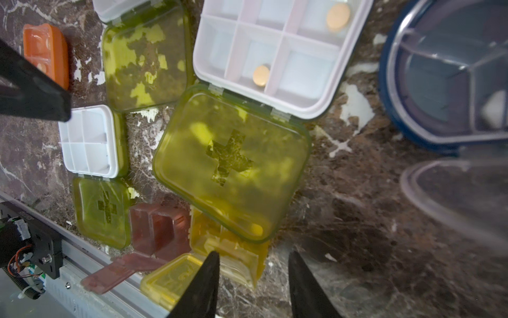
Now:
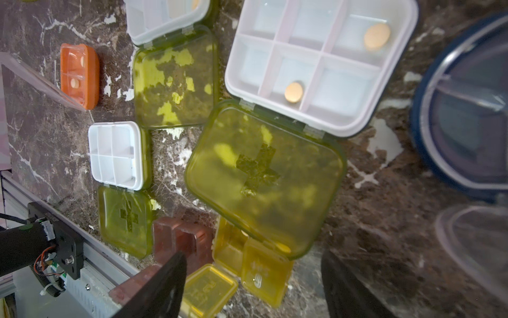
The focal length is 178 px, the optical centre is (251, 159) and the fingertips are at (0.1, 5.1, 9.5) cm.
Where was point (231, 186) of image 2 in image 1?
[201, 174]
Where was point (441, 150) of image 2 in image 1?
[408, 108]
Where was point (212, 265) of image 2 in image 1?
[189, 254]
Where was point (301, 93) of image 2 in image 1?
[268, 73]
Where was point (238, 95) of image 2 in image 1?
[206, 79]
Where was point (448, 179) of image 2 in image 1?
[416, 136]
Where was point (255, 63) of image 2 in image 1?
[222, 46]
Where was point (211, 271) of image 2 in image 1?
[188, 260]
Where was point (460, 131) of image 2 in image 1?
[426, 90]
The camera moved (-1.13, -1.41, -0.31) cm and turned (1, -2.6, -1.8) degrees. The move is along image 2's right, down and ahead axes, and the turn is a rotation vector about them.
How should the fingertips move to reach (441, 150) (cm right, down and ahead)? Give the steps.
In image 1: (408, 108)
Lens distortion: small
Corrected for the turn = (408, 108) rotated by (-1, 2.6, 1.8) degrees = (424, 115)
Shift in y = 115 − 150 = -35 px
Pixels from centre = 115 − 159 = -44 px
Depth = (focal length × move down − pixels from centre × move ahead) ÷ shift = (178 × (-1.41) − (-44) × (-0.31)) ÷ (-35) = (-250.98 − 13.64) ÷ (-35) = -264.62 ÷ (-35) = 7.6 cm
Right of the camera = (x − centre x) × depth ÷ focal length = (441 − 251) × 7.6 ÷ 178 = 8.1 cm
Down from the camera = (y − centre y) × depth ÷ focal length = (150 − 159) × 7.6 ÷ 178 = -0.4 cm
Offset = (right, down, depth) − fingertips = (8.1, -0.4, 7.6) − (0.1, 5.1, 9.5) = (8.0, -5.5, -1.9) cm
Between the fingers? no
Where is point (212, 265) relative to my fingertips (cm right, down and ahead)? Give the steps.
In image 1: (189, 254)
Lens distortion: small, but non-square pixels can throw off triangulation
Depth by eye ≈ 13.5 cm
Right of the camera ≈ -3.0 cm
Down from the camera ≈ 7.5 cm
Offset = (right, down, depth) − fingertips = (-3.0, 7.5, 13.5) − (0.1, 5.1, 9.5) = (-3.1, 2.4, 4.0) cm
Between the fingers? no
